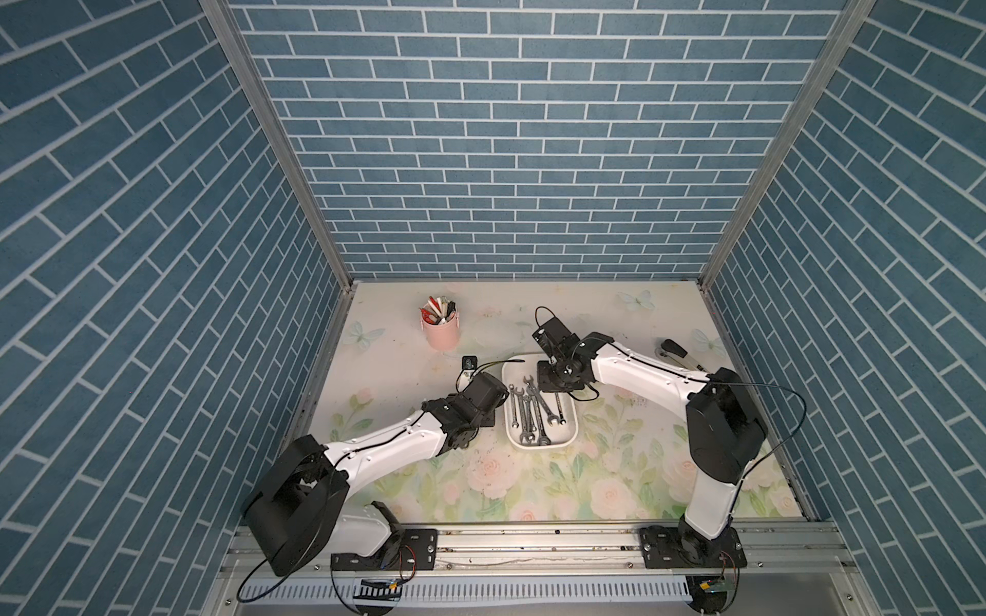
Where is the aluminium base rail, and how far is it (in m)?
(544, 545), 0.766 m
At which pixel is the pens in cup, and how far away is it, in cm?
(439, 310), 103.2 cm
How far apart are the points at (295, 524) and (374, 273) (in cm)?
94.0
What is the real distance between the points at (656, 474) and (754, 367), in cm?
44.4
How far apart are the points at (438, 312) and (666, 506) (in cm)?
71.5
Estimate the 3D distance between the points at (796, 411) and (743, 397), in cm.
53.3
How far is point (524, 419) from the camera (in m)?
0.93
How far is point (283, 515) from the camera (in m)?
0.43
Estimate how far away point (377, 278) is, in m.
1.27
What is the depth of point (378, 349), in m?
1.07
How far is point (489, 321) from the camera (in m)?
1.13
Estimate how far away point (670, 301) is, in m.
1.20
